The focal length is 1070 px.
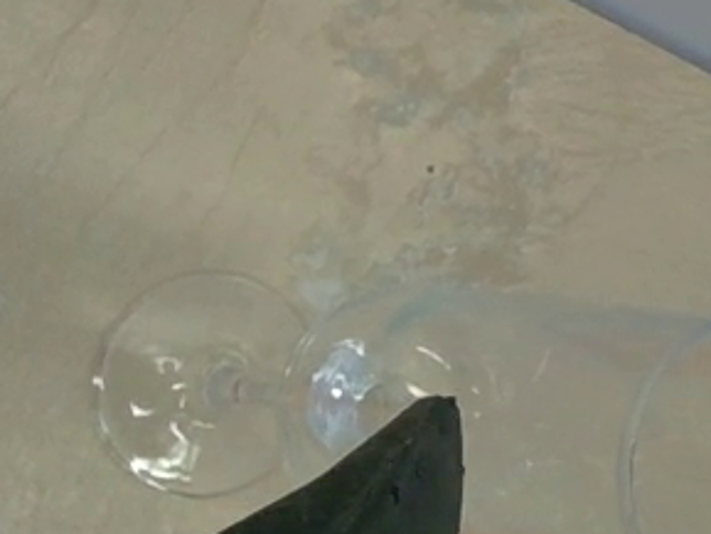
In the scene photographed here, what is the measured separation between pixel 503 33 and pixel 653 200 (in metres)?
0.104

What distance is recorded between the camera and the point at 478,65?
0.430 meters

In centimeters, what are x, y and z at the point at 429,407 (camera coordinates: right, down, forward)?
(1.0, 1.8, 13.8)

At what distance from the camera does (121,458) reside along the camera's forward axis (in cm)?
36.8

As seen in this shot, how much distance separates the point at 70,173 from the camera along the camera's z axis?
364 millimetres

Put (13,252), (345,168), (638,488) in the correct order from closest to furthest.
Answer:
(13,252) < (345,168) < (638,488)

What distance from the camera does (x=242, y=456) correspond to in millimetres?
385

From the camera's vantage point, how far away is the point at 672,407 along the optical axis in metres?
0.470

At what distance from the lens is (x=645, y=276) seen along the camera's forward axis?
0.465 m

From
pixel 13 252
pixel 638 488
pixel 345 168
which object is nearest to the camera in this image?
pixel 13 252

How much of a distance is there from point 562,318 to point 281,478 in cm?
13.3

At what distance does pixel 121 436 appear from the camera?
14.50 inches

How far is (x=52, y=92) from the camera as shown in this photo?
1.190 ft

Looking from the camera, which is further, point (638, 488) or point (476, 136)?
point (638, 488)

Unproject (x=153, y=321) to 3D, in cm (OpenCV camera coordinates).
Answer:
(-6.2, 1.7, 37.3)

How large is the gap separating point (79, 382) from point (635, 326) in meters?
0.228

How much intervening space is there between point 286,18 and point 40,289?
0.123 m

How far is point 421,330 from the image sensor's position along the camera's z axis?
0.416 m

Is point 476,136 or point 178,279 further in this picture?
point 476,136

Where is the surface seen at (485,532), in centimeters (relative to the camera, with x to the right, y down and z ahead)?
(5.2, 10.5, 42.6)

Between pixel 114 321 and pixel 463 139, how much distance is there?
14.6 centimetres

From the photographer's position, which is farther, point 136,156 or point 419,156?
point 419,156

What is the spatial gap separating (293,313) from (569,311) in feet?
0.399
